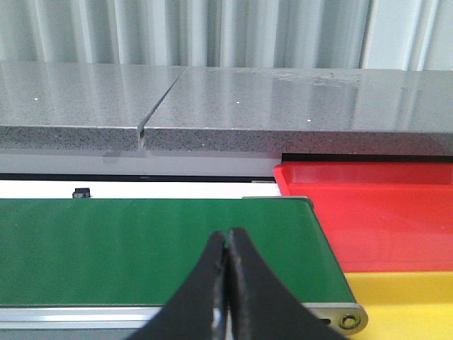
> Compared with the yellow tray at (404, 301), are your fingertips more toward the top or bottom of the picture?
Top
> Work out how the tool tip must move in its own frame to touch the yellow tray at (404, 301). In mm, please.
Right: 164 mm; down: 163 mm; forward: 158 mm
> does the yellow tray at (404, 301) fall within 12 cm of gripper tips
Nope
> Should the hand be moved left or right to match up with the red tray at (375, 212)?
Right
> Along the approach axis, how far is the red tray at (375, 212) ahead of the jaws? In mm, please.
323 mm
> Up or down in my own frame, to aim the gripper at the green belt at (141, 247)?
Down
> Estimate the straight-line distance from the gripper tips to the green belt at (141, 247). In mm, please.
200 mm
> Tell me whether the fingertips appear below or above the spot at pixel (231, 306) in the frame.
Above
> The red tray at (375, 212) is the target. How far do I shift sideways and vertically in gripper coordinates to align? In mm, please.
Right: 205 mm; down: 161 mm
